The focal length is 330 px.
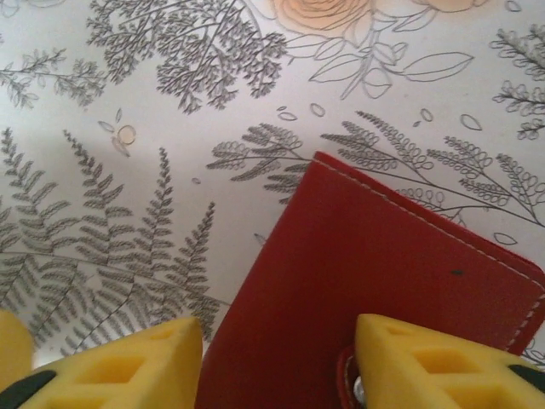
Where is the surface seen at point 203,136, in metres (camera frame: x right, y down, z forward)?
(-0.026, -0.024, 0.119)

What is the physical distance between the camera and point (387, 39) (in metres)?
0.107

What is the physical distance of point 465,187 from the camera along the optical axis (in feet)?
0.335

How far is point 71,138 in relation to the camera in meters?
0.130

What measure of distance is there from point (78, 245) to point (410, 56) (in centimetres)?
13.8

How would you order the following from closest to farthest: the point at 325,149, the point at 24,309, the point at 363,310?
the point at 363,310, the point at 325,149, the point at 24,309

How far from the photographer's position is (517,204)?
99 mm

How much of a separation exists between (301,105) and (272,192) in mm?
31

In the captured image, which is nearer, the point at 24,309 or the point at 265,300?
the point at 265,300

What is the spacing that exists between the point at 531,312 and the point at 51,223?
0.532 ft

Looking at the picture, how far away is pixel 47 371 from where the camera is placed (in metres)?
0.063

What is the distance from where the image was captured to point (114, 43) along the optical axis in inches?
5.01

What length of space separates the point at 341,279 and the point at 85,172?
0.345ft

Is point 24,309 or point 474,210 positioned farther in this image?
point 24,309

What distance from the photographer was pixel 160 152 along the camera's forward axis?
0.123 meters

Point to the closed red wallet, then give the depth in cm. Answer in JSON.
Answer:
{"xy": [375, 265], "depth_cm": 8.9}

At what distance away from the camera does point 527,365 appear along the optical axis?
6.3 cm

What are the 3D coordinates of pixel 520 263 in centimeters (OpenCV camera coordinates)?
(6.1, 1.5, 8.2)
